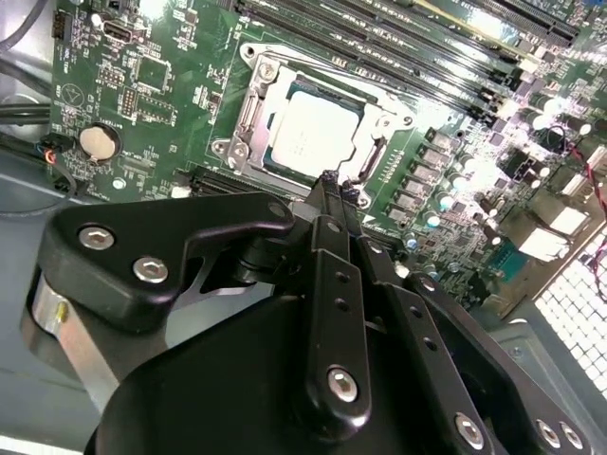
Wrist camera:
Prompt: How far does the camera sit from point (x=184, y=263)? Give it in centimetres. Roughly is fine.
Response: Approximately 8 centimetres.

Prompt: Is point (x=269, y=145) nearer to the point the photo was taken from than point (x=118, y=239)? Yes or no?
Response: No.

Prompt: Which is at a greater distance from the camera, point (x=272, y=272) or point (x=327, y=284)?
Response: Point (x=272, y=272).

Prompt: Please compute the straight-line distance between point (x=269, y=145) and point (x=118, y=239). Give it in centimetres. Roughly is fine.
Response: Approximately 15 centimetres.

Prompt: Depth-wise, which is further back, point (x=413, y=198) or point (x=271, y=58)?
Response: Point (x=413, y=198).

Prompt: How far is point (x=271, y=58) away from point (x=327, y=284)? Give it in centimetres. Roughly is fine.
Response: Approximately 15 centimetres.

